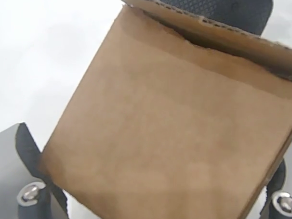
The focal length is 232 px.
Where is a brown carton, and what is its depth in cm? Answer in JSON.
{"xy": [177, 142], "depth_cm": 8.9}
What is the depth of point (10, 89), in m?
0.214
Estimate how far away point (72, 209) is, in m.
0.158
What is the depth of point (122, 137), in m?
0.093
